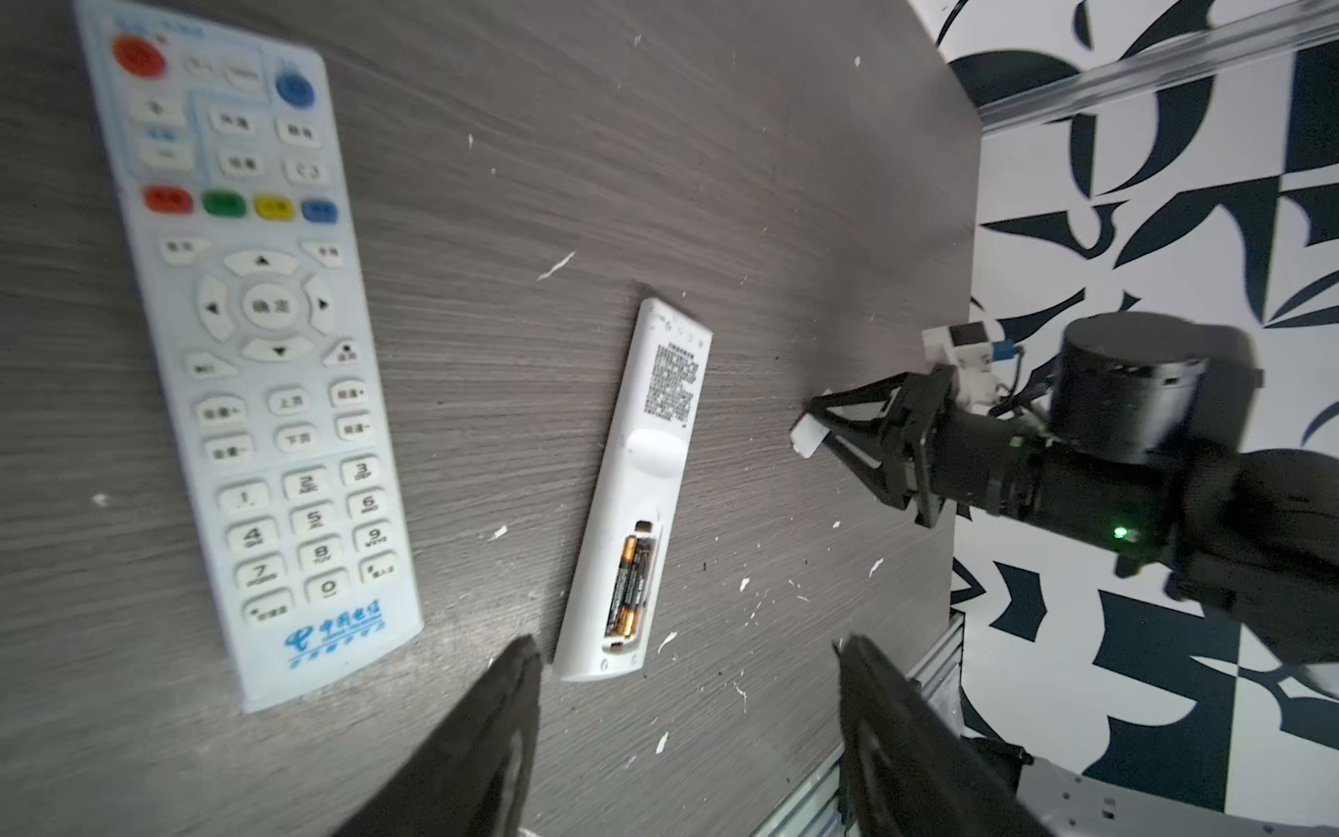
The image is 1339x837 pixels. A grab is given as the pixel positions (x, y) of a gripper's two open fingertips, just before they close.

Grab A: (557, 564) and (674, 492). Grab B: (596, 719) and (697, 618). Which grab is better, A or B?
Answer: A

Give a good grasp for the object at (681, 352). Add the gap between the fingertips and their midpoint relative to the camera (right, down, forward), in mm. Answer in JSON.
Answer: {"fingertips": [[565, 462], [689, 477]], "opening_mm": 88, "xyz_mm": [-28, 36, 257]}

